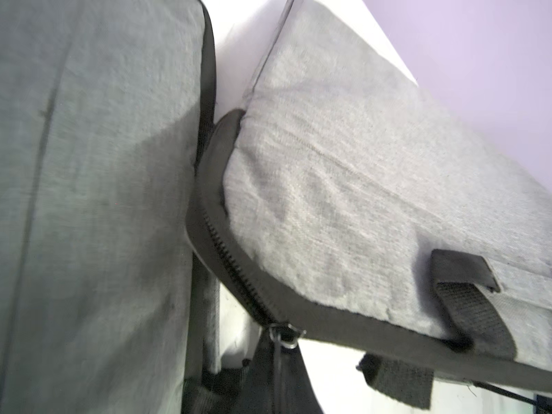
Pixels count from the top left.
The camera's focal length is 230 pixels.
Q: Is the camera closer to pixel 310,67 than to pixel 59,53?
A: No
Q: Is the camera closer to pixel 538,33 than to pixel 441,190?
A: No
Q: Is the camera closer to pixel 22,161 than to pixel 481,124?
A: Yes
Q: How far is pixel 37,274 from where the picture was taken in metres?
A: 0.091
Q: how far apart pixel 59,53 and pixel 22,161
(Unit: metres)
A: 0.048
